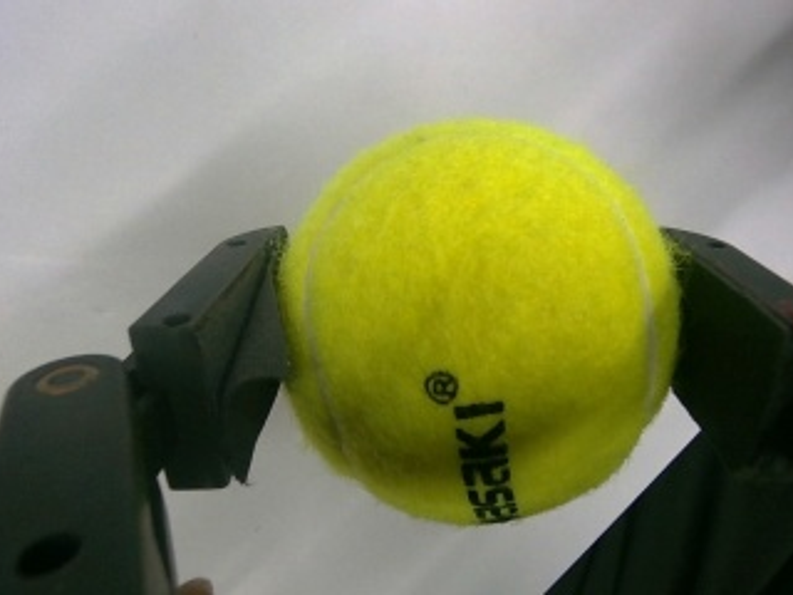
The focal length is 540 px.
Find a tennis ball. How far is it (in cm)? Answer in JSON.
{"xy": [479, 291], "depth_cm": 6.0}
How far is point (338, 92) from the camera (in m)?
0.149
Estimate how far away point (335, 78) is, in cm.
14.8
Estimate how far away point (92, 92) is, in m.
0.133
